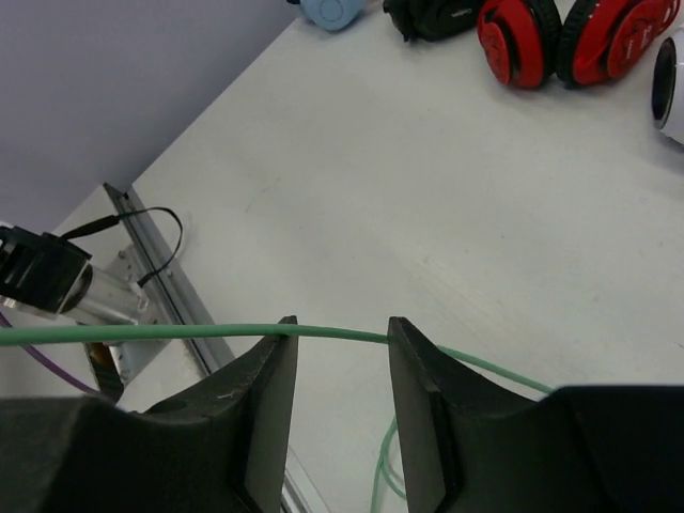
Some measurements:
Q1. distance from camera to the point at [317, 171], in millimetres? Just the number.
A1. 514

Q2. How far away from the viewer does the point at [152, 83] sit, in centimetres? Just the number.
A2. 66.0

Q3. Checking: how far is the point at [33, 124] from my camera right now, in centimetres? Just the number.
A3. 60.8

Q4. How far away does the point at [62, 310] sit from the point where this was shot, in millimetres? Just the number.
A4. 451

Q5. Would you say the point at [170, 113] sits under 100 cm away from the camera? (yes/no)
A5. yes

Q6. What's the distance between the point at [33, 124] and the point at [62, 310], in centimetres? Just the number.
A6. 33.4

